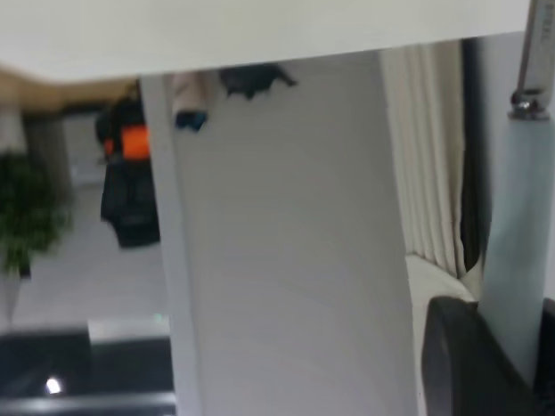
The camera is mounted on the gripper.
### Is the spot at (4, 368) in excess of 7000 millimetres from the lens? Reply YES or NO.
NO

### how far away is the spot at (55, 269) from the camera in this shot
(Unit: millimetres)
6409 millimetres

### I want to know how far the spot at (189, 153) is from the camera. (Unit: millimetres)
1544 millimetres

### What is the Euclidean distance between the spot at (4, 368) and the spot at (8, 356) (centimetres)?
14 centimetres

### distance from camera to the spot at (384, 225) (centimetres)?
151 centimetres

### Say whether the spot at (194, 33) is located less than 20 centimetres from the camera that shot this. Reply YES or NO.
NO

